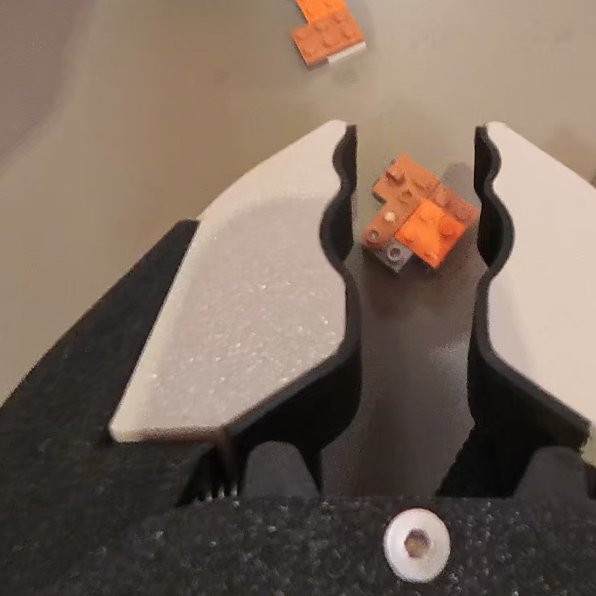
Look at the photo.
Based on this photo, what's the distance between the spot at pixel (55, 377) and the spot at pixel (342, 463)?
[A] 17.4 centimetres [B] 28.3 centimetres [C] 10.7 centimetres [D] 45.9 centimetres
[C] 10.7 centimetres
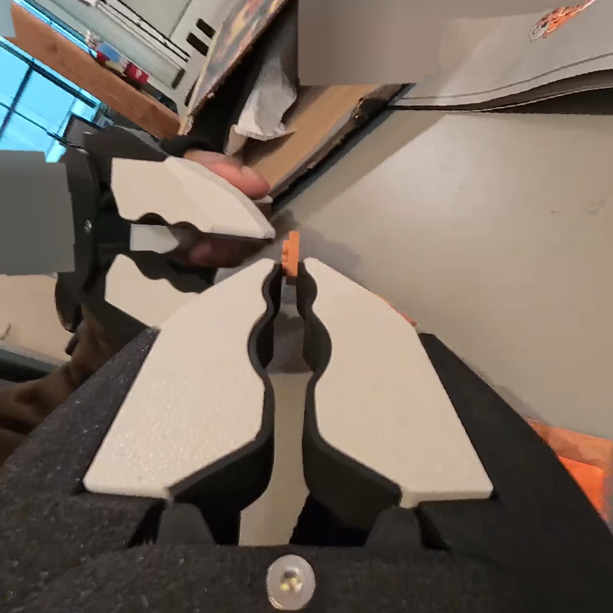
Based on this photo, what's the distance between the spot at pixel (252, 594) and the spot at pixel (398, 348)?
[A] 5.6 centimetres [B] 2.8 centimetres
[A] 5.6 centimetres
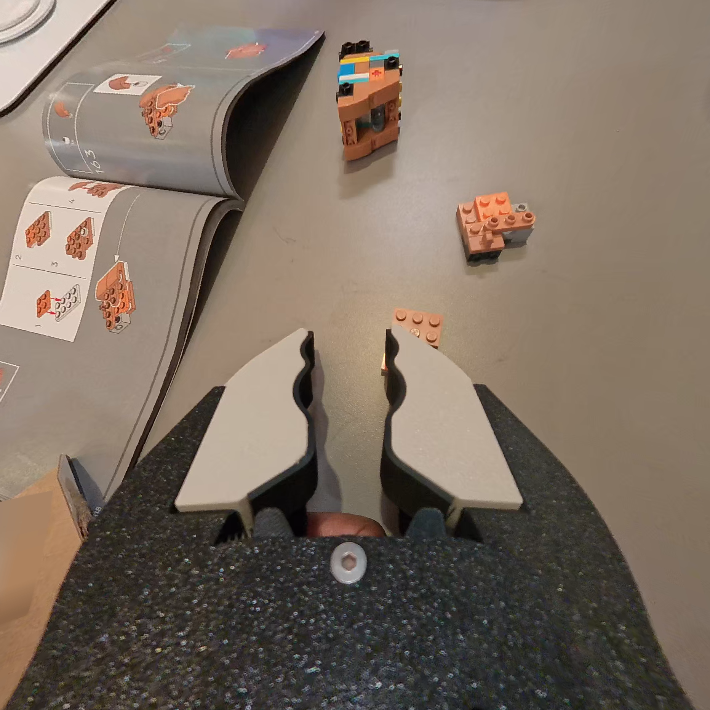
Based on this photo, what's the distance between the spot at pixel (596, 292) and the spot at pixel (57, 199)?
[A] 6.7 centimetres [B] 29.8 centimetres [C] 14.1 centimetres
[B] 29.8 centimetres
